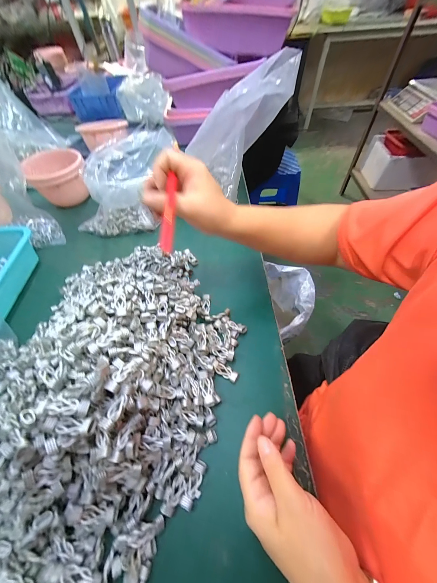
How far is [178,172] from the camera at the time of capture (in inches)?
10.12

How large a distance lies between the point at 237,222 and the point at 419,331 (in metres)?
0.212

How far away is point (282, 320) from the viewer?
32.79 inches

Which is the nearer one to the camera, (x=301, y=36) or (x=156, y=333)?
(x=156, y=333)

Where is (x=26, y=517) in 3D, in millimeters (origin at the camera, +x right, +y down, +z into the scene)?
(-194, 228, 224)

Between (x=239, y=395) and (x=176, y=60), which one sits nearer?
(x=239, y=395)

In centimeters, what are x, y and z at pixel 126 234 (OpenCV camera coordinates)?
(-22.4, -13.8, 54.1)

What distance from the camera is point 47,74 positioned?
109.4 centimetres

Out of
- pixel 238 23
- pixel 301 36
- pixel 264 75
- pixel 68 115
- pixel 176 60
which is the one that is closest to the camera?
pixel 264 75

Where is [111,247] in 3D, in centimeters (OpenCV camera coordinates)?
(-25.5, -10.4, 52.8)

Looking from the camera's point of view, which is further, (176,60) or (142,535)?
(176,60)

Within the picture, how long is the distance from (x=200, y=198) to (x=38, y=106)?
1.348 meters

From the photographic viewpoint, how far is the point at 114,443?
22.5 cm

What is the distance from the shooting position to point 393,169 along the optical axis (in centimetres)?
118.5

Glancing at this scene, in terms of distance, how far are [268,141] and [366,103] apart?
158.1 centimetres

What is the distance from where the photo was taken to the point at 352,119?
1970mm

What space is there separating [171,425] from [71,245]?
0.484 meters

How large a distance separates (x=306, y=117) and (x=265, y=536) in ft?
8.924

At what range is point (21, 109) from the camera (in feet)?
2.279

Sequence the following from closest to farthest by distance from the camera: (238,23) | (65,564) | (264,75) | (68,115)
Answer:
(65,564) → (264,75) → (238,23) → (68,115)

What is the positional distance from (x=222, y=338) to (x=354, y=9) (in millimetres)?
2047

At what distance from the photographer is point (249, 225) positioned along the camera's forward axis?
0.287 meters

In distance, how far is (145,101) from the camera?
33.68 inches
